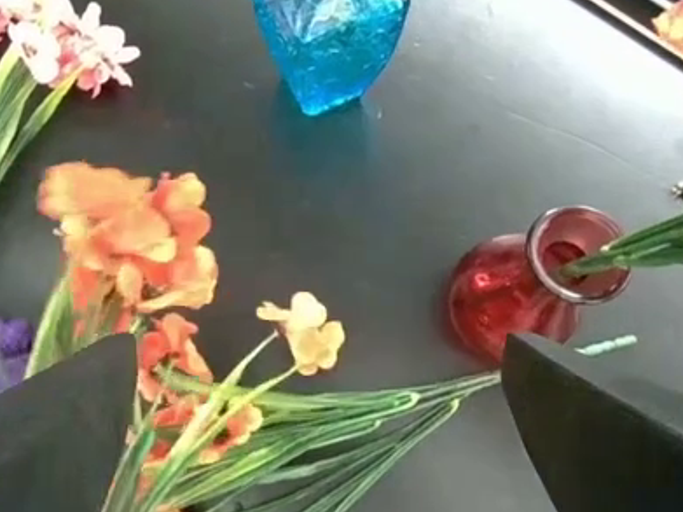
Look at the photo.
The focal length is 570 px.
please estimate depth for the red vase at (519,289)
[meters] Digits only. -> 0.290
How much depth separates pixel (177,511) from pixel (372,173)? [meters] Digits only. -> 0.091
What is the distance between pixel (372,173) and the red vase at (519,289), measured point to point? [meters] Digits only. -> 0.123
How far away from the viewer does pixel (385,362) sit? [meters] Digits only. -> 0.329
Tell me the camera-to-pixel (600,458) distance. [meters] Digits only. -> 0.084
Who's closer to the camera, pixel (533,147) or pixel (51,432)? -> pixel (51,432)
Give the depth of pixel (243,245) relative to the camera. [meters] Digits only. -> 0.347
